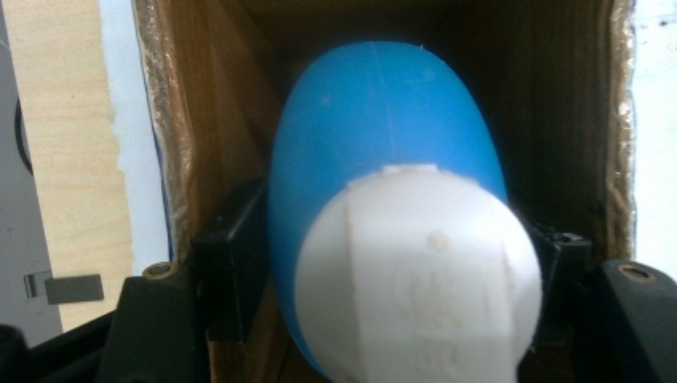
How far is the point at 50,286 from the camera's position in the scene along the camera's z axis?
0.916 feet

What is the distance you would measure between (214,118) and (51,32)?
0.836ft

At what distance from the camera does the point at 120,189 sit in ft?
0.86

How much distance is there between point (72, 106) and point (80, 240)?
10.4 cm

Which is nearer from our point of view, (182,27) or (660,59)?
(182,27)

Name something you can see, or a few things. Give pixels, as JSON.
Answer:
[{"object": "blue bottle", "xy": [384, 130]}, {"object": "white cap", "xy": [423, 272]}]

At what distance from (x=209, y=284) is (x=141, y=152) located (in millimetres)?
223

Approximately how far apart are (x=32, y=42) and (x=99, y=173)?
0.354 ft

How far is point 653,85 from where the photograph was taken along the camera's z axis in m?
0.22

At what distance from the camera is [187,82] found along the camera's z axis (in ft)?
0.27

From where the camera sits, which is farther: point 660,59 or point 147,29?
point 660,59

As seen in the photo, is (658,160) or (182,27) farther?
(658,160)

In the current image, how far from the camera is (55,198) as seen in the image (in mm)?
271

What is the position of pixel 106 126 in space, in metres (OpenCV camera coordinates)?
(-0.175, -0.049, 0.259)

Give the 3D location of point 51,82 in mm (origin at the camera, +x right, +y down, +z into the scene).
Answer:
(-217, -83, 259)

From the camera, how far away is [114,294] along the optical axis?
275 mm

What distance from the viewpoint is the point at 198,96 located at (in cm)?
9.0

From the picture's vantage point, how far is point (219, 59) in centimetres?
10.5
